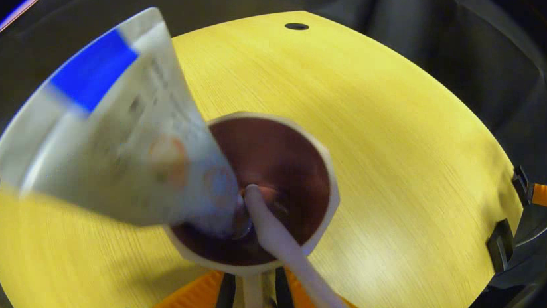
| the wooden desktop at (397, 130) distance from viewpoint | 234 mm |
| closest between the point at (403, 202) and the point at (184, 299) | the point at (184, 299) |
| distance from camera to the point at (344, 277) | 148 mm |
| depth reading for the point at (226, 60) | 307 mm |
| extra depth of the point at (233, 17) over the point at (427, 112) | 136 mm |
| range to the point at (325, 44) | 341 mm |
